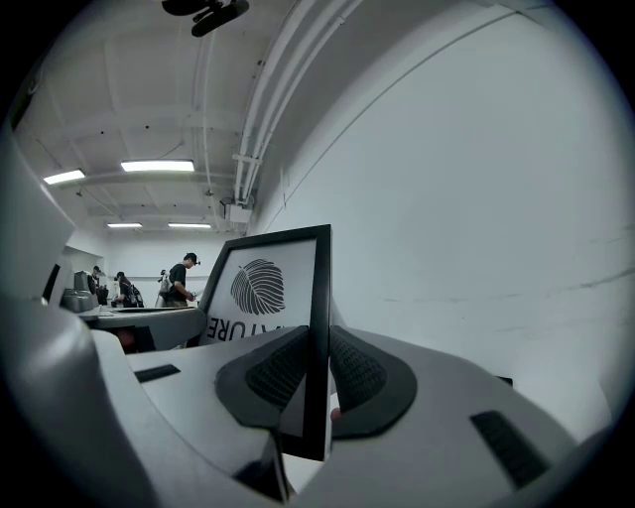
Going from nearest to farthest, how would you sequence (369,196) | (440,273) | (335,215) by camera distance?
(440,273) → (369,196) → (335,215)

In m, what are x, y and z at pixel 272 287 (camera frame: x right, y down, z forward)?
(-0.044, 0.031, 0.134)

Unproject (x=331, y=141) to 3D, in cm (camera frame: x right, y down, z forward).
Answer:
(9.3, -86.3, 99.7)

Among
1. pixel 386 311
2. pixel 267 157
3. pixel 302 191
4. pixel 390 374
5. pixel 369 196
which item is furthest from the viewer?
pixel 267 157

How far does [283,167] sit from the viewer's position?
1939mm

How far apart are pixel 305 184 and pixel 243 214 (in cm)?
300.7

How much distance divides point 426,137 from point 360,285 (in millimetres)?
775

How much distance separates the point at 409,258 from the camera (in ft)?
1.877

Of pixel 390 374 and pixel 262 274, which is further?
pixel 262 274

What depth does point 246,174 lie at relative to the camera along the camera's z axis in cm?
209.0

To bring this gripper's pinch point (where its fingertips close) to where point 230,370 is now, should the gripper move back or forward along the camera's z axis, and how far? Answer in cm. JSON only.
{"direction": "back", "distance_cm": 5.7}

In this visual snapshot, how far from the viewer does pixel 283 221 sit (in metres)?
1.904

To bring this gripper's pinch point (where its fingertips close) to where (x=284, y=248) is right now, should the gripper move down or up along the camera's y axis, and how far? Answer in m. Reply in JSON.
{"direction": "up", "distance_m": 0.058}

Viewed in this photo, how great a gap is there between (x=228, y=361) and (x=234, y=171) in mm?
3887

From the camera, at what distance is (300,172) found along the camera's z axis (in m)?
1.474

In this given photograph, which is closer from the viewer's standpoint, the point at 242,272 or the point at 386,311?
the point at 242,272

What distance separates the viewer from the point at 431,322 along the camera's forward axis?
0.475 m

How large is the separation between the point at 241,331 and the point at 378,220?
28.35 inches

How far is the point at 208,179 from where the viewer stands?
2174 millimetres

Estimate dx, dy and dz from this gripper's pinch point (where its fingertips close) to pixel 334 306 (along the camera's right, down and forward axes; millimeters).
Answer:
(110, 306, 887)

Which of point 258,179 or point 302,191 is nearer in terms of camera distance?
point 302,191

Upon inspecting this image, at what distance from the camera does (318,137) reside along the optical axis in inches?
45.31

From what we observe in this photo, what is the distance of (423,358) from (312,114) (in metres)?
1.978

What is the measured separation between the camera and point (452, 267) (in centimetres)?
42.4

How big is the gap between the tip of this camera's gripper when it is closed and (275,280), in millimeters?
53

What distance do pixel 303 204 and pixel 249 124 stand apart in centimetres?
107.6

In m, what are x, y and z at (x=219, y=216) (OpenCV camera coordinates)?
(-3.192, -1.179, 4.221)
